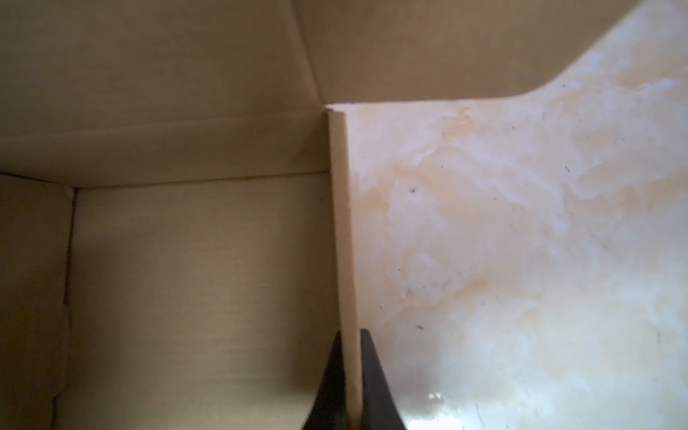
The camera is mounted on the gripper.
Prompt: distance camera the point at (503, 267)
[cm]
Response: approx. 11 centimeters

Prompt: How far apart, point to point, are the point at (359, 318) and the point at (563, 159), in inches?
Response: approx. 5 inches

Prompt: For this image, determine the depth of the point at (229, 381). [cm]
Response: approx. 11 centimeters

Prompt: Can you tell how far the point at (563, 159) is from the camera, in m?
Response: approx. 0.11 meters

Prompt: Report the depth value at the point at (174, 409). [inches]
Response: approx. 4 inches

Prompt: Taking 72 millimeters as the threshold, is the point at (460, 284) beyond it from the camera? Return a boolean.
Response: true

